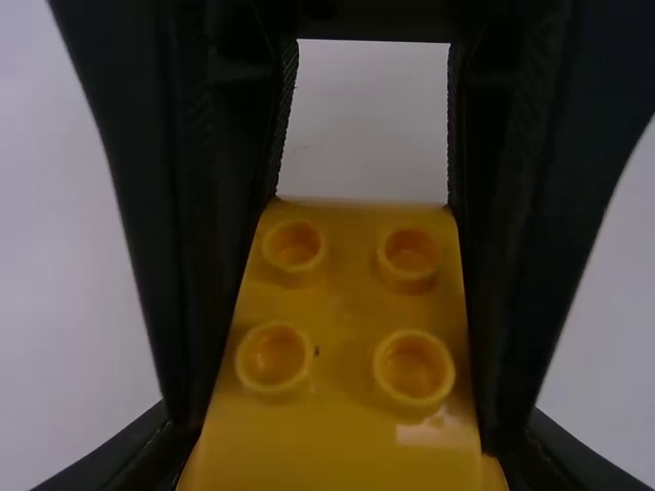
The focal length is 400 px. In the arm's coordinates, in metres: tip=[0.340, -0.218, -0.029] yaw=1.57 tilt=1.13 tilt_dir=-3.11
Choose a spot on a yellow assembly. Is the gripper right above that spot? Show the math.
Yellow assembly: at (349, 316)
Where the gripper would land: (338, 394)
Offset right in the picture ≈ 0.006 m
Offset up in the picture ≈ -0.005 m, ignoring height (the point only appears above the landing spot because of the viewpoint)
Picture right, in the arm's axes = (cos(yaw), sin(yaw)) = (cos(1.57), sin(1.57)) = (0.001, 1.000)
Picture up, in the arm's axes = (-sin(yaw), cos(yaw)) = (-1.000, 0.001)
Move = offset right × picture right + offset up × picture up = 0.006 × (0.001, 1.000) + (-0.005) × (-1.000, 0.001) = (0.005, 0.006) m
New position = tip + move = (0.340, -0.218) + (0.005, 0.006) = (0.345, -0.212) m
Distance to move = √(0.005² + 0.006²) = 0.008 m
Lined up (within 0.02 m)? 0.008 < 0.02, so yes
